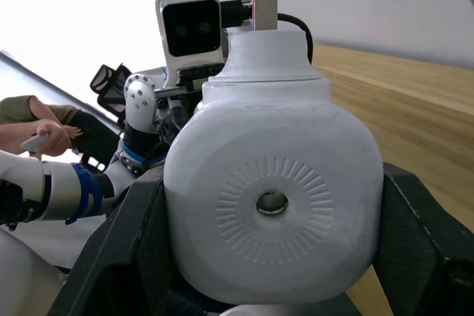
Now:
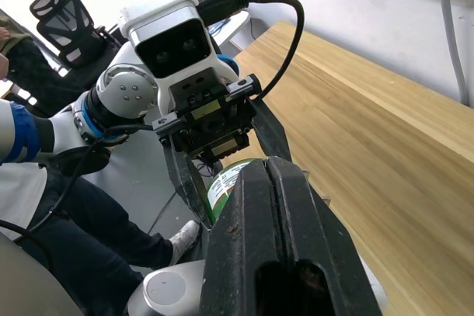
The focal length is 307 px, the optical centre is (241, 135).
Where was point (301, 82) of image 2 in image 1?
[337, 95]
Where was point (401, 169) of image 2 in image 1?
[464, 162]
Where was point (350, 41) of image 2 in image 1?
[380, 44]
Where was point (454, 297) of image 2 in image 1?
out of view
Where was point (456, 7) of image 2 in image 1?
out of view
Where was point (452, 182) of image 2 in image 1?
out of view
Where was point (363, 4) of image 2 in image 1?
[381, 5]
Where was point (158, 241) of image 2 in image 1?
hidden
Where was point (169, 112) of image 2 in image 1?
moved
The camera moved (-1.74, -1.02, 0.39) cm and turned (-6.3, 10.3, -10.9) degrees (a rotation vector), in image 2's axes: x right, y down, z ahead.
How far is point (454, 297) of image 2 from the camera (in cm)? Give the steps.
Match in image 1: out of view, so can't triangulate
Depth by eye ≈ 25.3 cm
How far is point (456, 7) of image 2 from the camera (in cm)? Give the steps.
Match in image 1: out of view, so can't triangulate
Depth by eye ≈ 27.9 cm
